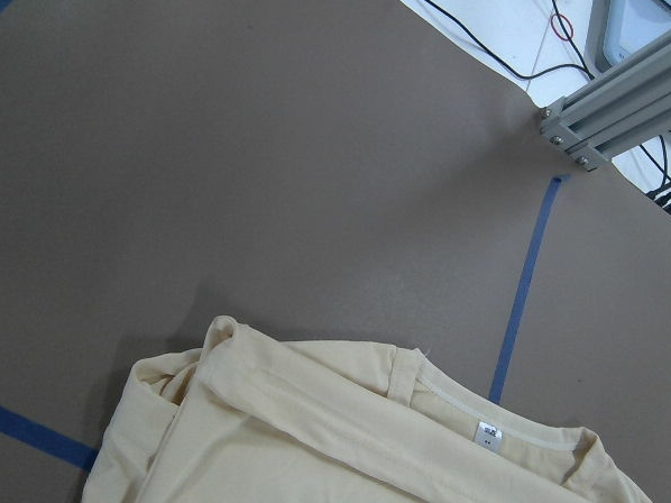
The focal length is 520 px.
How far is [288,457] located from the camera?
11.66 inches

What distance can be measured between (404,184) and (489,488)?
21.6cm

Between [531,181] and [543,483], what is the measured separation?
237mm

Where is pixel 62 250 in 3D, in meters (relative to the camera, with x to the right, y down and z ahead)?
(-0.145, 0.000, 0.278)

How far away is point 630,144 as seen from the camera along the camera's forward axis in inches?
17.07

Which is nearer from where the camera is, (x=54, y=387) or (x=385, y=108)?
(x=54, y=387)

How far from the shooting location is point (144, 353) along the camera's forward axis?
282mm

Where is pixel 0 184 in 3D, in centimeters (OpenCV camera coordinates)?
(-17.5, -3.5, 27.5)

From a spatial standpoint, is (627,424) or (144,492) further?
(627,424)

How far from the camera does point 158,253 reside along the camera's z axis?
29.9 cm

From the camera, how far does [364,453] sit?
0.314m

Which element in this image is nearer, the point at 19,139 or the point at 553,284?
the point at 19,139

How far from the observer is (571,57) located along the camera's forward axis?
69.6cm

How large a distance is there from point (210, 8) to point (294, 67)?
0.223ft

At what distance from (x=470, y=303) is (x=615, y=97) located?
0.198m

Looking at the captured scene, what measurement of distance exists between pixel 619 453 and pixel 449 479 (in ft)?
0.538

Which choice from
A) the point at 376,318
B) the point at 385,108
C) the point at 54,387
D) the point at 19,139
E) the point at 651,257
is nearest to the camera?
the point at 54,387

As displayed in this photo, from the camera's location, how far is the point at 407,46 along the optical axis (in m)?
0.426

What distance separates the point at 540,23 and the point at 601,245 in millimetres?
378

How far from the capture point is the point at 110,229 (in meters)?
0.291

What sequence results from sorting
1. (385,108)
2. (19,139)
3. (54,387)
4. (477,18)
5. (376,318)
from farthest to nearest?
(477,18), (385,108), (376,318), (19,139), (54,387)

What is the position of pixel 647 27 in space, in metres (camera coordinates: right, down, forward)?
(0.460, -0.330, 0.760)

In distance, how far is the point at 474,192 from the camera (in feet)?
1.350
